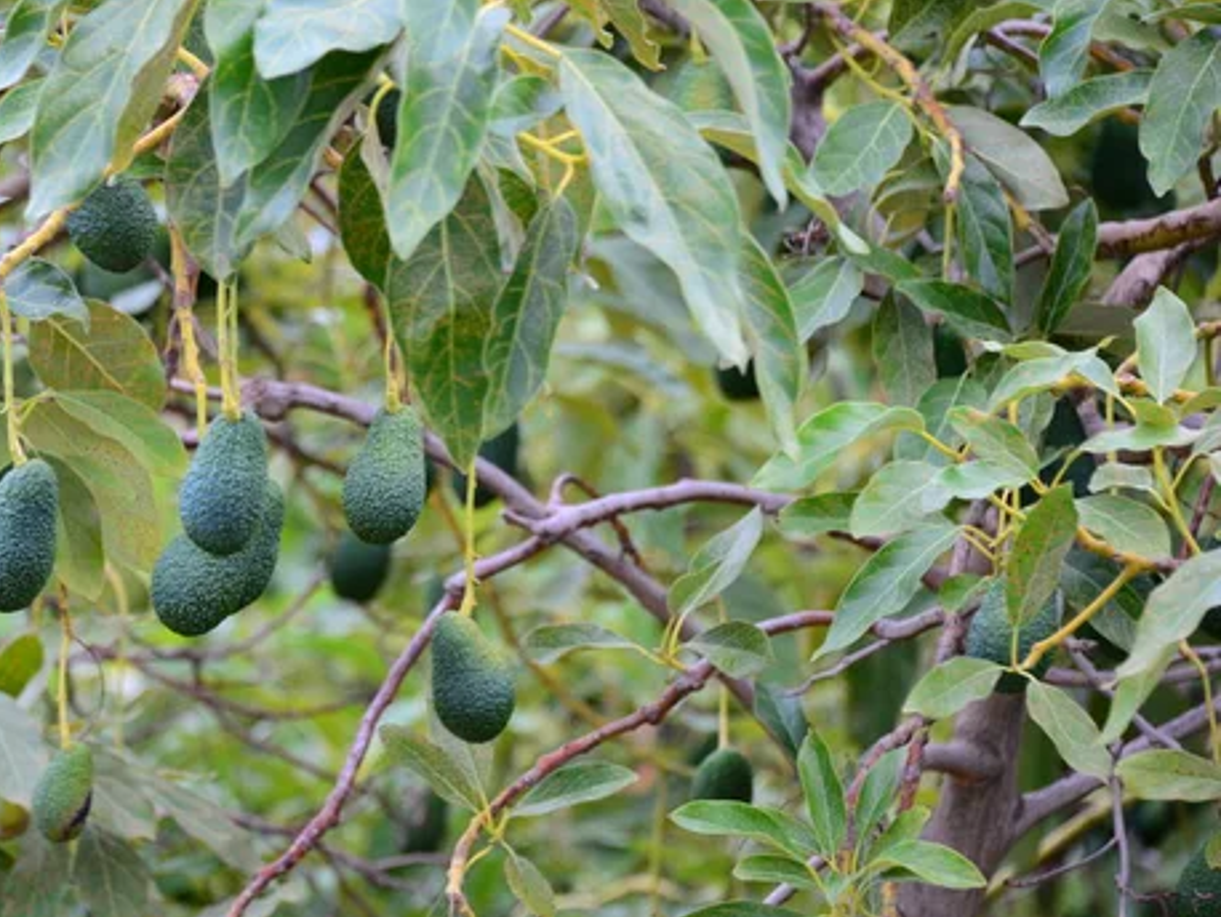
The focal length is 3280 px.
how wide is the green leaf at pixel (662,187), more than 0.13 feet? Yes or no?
Yes
